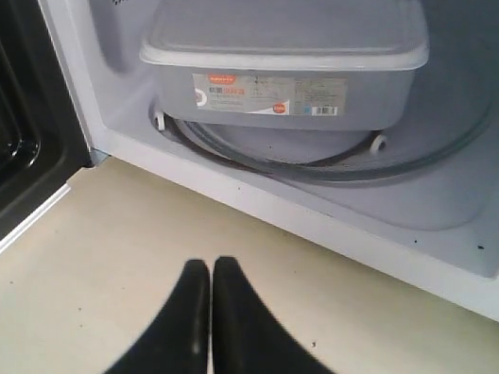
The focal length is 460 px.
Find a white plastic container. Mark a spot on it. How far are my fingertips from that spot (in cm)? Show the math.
Where the fingertips would meet: pixel (208, 291), depth ≈ 12.0 cm
White plastic container: pixel (283, 49), depth ≈ 29.4 cm
Ahead = object depth - fingertip depth = 29.4 - 12.0 = 17.4 cm
Right of the fingertips ≈ 4.6 cm
Down from the fingertips ≈ -10.6 cm
Total distance = sqrt(ahead^2 + right^2 + down^2) = sqrt(17.4^2 + 4.6^2 + (-10.6)^2) = 20.9 cm
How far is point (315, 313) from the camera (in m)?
0.30
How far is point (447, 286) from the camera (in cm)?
27.0
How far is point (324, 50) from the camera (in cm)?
29.0
